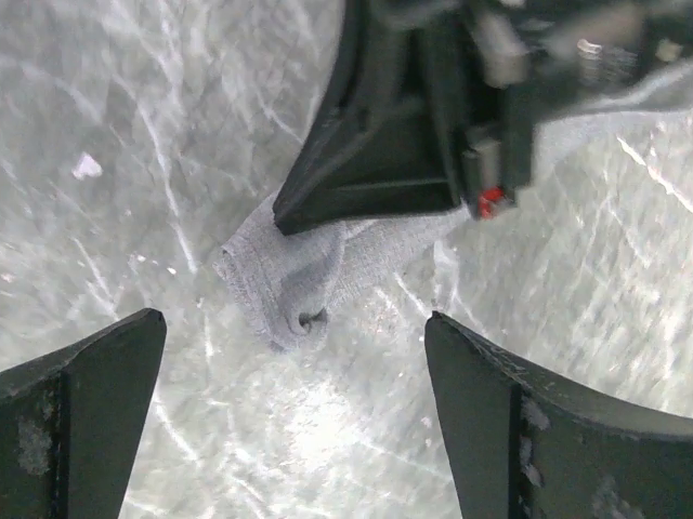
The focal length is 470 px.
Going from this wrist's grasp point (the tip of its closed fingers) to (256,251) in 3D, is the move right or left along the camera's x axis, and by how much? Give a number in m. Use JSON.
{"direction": "left", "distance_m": 0.026}

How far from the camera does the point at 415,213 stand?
0.202 metres

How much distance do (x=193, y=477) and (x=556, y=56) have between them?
24.6 cm

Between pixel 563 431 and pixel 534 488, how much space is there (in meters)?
0.015

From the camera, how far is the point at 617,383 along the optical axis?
11.69 inches

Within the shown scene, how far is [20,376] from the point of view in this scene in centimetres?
8.4

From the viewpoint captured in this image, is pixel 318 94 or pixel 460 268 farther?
pixel 460 268

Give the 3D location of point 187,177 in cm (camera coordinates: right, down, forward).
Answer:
(-7.7, -3.9, 22.0)

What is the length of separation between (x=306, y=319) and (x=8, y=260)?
144 mm

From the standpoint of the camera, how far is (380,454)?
26.5 centimetres

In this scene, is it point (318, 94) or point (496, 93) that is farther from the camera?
point (318, 94)

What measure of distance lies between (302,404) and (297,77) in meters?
0.169

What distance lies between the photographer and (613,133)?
0.271 meters

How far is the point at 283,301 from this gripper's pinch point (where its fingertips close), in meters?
0.081

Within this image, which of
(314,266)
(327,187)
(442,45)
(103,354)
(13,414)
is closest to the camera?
(13,414)

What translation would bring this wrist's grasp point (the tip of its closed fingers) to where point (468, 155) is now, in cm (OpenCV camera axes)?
(5.7, -5.2, 0.7)

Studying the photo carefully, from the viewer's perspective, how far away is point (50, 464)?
3.18 inches

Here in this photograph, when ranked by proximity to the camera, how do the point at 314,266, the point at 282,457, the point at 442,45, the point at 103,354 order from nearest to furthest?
1. the point at 103,354
2. the point at 442,45
3. the point at 314,266
4. the point at 282,457

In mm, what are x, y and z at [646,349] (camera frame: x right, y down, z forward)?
(184, 55, 299)

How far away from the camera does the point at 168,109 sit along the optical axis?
21.4 centimetres

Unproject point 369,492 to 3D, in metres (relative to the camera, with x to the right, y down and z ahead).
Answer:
(0.013, 0.133, 0.267)

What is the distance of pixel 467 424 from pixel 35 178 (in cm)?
20.9

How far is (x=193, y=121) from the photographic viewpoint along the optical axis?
217 millimetres

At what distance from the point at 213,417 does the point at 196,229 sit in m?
0.099

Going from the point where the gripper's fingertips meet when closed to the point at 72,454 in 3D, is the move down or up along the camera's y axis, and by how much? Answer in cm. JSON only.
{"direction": "down", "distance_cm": 2.0}

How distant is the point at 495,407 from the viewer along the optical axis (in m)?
0.094

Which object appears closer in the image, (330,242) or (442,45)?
(442,45)
